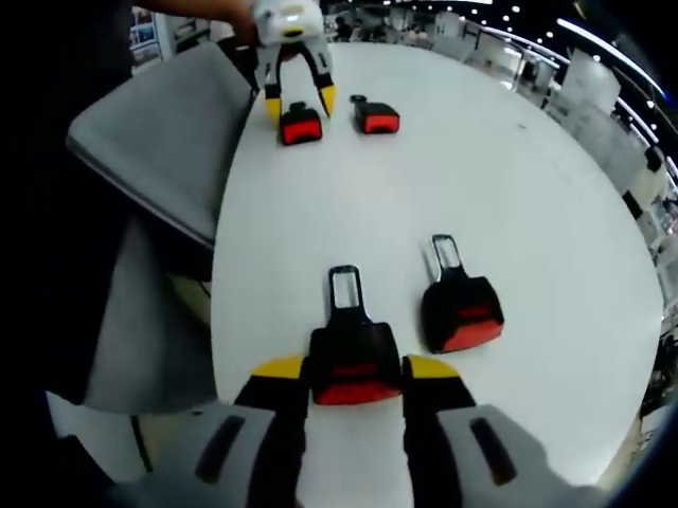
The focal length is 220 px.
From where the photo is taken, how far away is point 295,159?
230mm

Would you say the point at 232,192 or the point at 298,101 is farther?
the point at 298,101

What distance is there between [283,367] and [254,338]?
5.8cm

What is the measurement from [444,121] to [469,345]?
1.133ft

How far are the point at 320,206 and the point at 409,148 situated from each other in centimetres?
14.3

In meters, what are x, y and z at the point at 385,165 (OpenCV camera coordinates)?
(0.041, -0.100, 0.223)

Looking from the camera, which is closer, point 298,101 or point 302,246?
point 302,246

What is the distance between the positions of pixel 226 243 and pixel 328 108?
22.7 centimetres

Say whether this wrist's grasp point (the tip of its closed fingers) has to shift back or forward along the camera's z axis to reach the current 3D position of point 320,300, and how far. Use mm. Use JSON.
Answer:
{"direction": "forward", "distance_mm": 25}

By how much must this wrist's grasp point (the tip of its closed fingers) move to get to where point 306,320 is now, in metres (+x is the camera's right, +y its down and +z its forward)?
(-0.031, -0.021, 0.018)

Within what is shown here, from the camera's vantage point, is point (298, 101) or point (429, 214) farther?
point (298, 101)

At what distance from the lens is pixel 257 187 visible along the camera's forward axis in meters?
0.207

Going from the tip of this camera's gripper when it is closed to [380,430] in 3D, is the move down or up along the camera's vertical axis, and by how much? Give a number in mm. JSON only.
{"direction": "down", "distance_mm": 45}

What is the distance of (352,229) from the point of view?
0.592ft

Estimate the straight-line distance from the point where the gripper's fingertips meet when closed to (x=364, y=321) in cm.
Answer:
2.6

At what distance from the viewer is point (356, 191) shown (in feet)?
0.665

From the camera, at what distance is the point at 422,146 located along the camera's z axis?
0.812 ft

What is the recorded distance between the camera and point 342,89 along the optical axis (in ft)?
1.181

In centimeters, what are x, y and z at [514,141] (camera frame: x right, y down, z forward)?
(32.1, -22.5, 29.4)

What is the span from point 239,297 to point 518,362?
0.724 ft

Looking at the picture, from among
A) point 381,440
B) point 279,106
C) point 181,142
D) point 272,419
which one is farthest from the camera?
point 279,106

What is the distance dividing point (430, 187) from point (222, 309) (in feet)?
0.713

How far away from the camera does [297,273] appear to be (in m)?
0.160

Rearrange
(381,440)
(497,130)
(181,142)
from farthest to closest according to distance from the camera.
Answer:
1. (497,130)
2. (181,142)
3. (381,440)

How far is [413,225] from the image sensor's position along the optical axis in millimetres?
183

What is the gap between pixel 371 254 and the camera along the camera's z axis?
6.64 inches

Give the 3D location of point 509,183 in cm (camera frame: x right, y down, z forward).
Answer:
(21.0, -9.7, 22.2)
